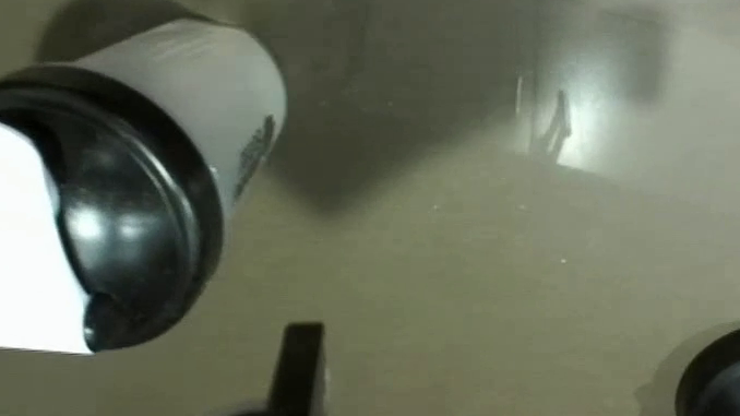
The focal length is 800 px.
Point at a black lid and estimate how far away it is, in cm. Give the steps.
Pixel: (123, 161)
Edges: (27, 68), (185, 312)
Apparent span = sqrt((185 - 27)^2 + (312 - 68)^2) = 291 px
Real span: about 8.8 cm
Distance = focal length * real span / apparent span = 800 * 8.8 / 291 = 24.2 cm
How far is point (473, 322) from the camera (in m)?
0.420
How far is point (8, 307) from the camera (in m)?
0.239
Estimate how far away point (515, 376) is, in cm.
43.3
